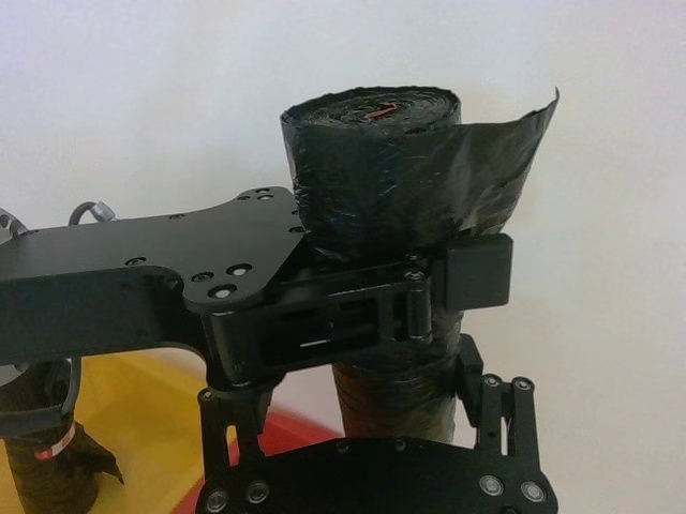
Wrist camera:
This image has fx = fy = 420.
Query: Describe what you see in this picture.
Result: Black robotic grippers are around a roll of thin black plastic with a loose end sticking out, with another dark roll at the lower left and yellow and red surfaces below.
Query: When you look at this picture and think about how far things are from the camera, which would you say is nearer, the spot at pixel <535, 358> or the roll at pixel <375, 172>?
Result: roll at pixel <375, 172>
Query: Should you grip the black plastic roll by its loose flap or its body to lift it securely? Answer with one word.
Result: Body
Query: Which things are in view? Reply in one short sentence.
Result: I can see two dark rolls, black gripper parts, a pale background, and yellow and red surfaces.
